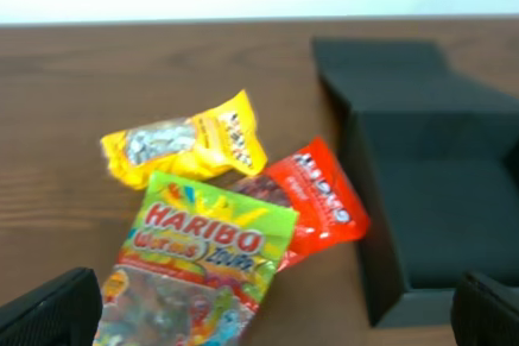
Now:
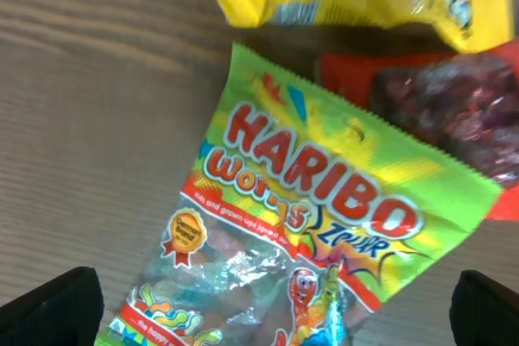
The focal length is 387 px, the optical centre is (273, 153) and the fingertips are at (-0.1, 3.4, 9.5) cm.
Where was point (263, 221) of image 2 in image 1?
[166, 264]
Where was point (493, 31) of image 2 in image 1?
[261, 164]
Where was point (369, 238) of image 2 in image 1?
[239, 256]
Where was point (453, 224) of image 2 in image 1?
[280, 236]
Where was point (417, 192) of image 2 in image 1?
[258, 225]
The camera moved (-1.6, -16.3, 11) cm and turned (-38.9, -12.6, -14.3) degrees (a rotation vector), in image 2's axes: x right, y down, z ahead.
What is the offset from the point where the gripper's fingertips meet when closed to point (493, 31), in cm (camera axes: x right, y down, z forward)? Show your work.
Match in image 1: (261, 164)
Lens distortion: small
Corrected for the turn = (261, 164) rotated by (38.9, 12.6, 14.3) degrees = (395, -134)
Shift in y = -134 - 31 = -165 px
Pixels from centre = -134 - 153 = -287 px
Depth = (focal length * move down - pixels from centre * move ahead) / shift = (387 * (-16.3) - (-287) * 11) / (-165) = (-6308.1 - (-3157)) / (-165) = -3151.1 / (-165) = 19.1 cm
Right of the camera: about 11.0 cm
Down from the camera: about -6.1 cm
Offset = (right, down, depth) - fingertips = (11.0, -6.1, 19.1) - (-0.1, 3.4, 9.5) = (11.1, -9.5, 9.6) cm
Between the fingers? no
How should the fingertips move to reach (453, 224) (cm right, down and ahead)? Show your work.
Match in image 1: (280, 236)
Lens distortion: small
Corrected for the turn = (280, 236) rotated by (38.9, 12.6, 14.3) degrees = (387, -31)
Shift in y = -31 - 224 = -255 px
Pixels from centre = -31 - 153 = -184 px
Depth = (focal length * move down - pixels from centre * move ahead) / shift = (387 * (-16.3) - (-184) * 11) / (-255) = (-6308.1 - (-2024)) / (-255) = -4284.1 / (-255) = 16.8 cm
Right of the camera = (x - centre x) * depth / focal length = (453 - 273) * 16.8 / 387 = 7.8 cm
Down from the camera = (y - centre y) * depth / focal length = (224 - 153) * 16.8 / 387 = 3.1 cm
Offset = (right, down, depth) - fingertips = (7.8, 3.1, 16.8) - (-0.1, 3.4, 9.5) = (7.9, -0.3, 7.3) cm
Between the fingers? no
